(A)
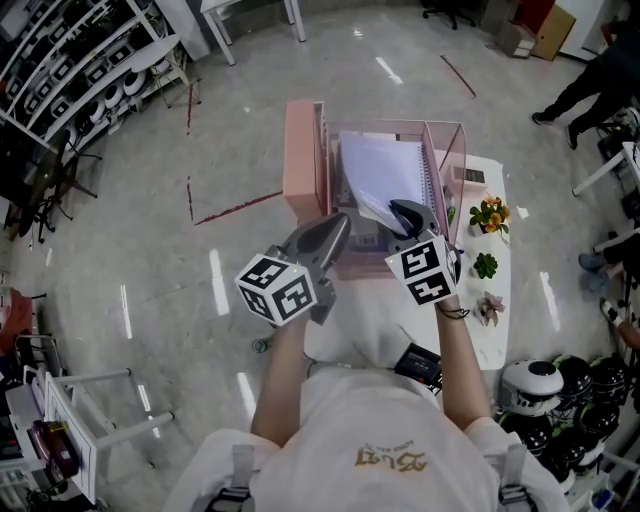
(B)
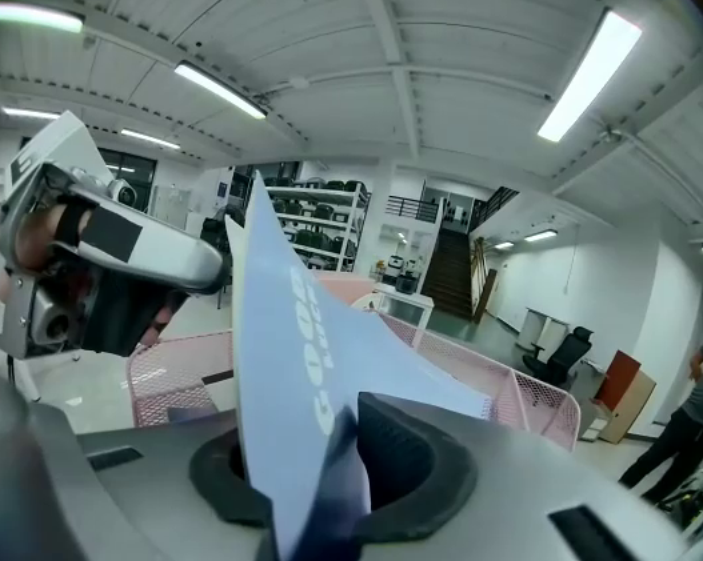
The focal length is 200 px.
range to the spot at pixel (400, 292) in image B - 2.51 m.
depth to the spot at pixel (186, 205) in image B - 4.40 m.
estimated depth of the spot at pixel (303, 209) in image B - 3.23 m.
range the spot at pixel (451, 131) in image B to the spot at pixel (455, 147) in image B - 0.36 m.
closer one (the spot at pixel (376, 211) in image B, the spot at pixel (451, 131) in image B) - The spot at pixel (451, 131) in image B.
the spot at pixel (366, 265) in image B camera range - 3.09 m.
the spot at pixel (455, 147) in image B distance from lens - 2.39 m.
